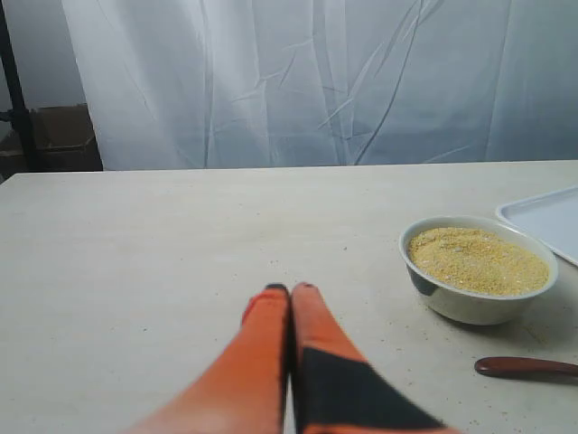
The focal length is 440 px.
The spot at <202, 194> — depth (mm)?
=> I'd estimate 633 mm.
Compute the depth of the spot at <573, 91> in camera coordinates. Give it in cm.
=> It's about 74.8 cm away.
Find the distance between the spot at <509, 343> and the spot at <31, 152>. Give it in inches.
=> ~32.1 in
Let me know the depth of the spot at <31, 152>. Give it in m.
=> That's 0.817 m.
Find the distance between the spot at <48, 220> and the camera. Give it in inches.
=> That's 22.7 in.
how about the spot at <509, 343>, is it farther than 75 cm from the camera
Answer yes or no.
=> no
